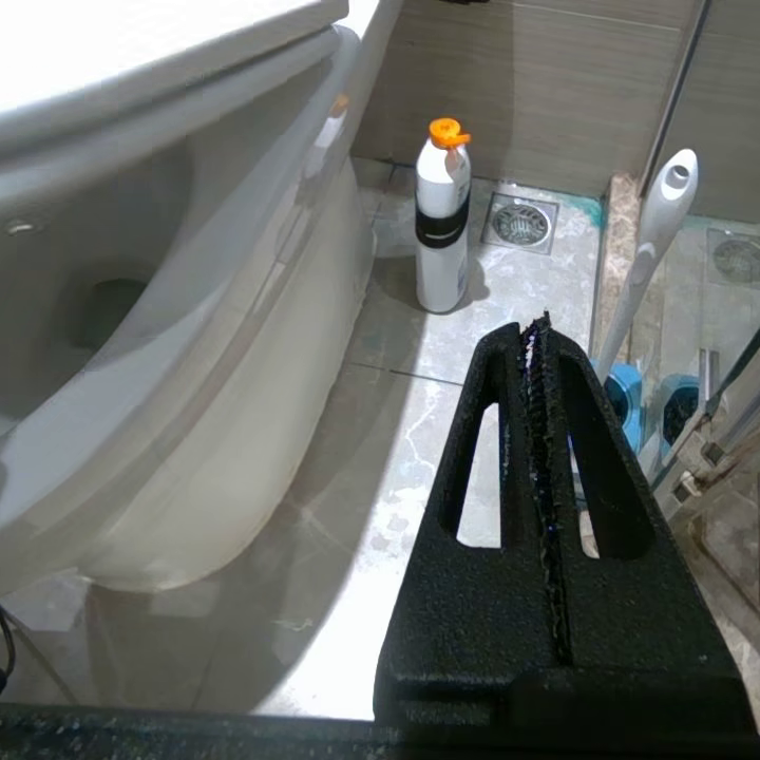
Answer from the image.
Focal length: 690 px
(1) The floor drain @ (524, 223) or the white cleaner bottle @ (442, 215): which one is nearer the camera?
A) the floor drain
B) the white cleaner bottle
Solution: B) the white cleaner bottle
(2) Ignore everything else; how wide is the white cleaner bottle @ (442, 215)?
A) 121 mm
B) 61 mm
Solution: B) 61 mm
